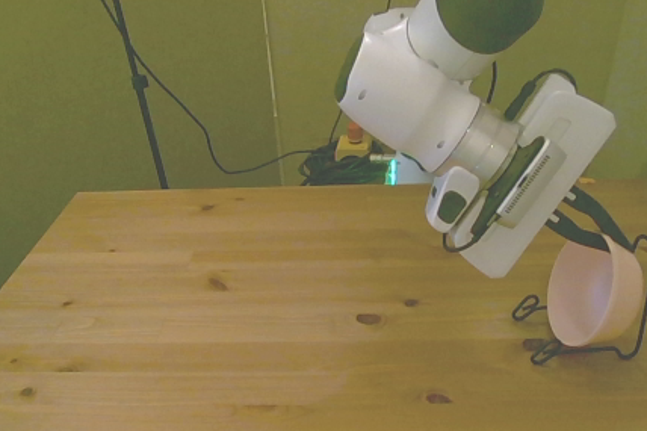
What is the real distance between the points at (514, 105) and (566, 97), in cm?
4.7
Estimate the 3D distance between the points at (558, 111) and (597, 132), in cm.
4.3
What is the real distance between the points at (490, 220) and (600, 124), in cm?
13.6
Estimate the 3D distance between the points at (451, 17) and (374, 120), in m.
0.112
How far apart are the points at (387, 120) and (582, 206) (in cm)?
21.5
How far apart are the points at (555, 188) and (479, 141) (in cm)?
9.6
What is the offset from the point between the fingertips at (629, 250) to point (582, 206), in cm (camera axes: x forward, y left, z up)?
-1.9, 5.6, 4.4
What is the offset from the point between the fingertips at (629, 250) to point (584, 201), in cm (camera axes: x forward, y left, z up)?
-2.1, 5.5, 4.9
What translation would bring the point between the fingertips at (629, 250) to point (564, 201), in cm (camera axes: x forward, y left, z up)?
-2.0, 7.4, 4.9
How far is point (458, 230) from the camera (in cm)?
59.1
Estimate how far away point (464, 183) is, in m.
0.568
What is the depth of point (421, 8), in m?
0.570
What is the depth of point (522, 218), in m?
0.593
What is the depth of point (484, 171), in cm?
56.1
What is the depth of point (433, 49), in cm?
56.9
